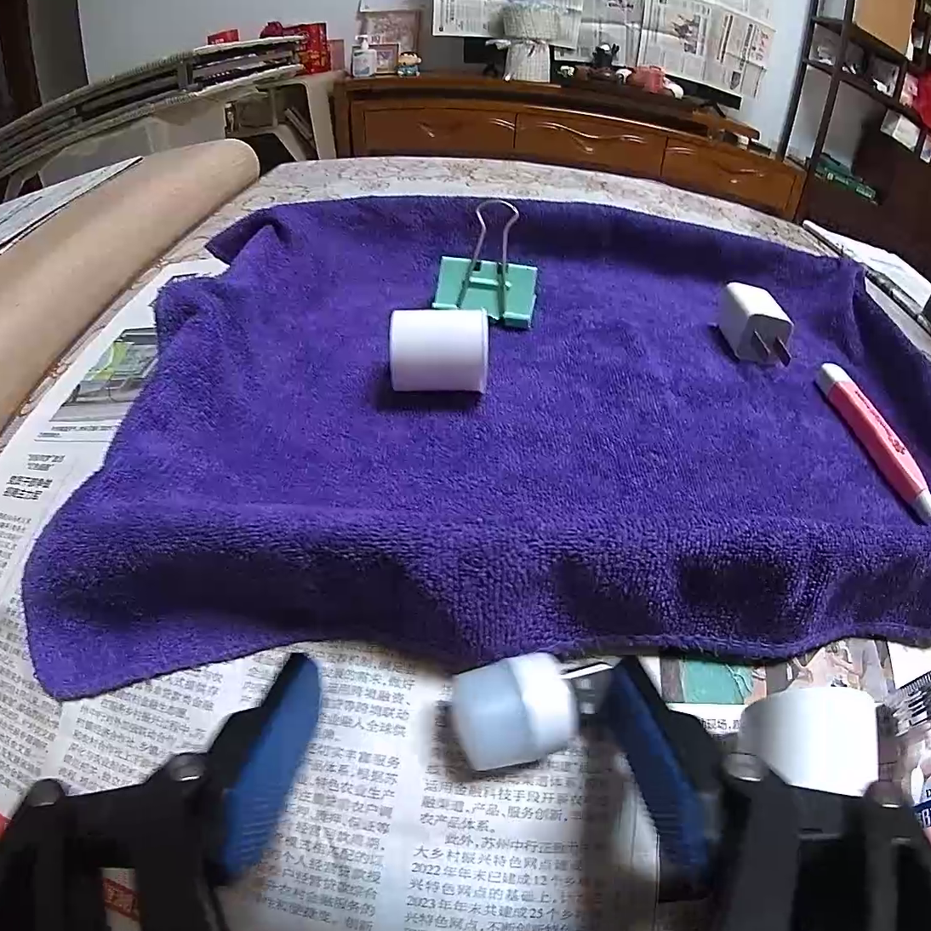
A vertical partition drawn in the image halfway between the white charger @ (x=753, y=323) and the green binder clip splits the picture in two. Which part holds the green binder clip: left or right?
Left

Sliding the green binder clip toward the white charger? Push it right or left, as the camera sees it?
Right

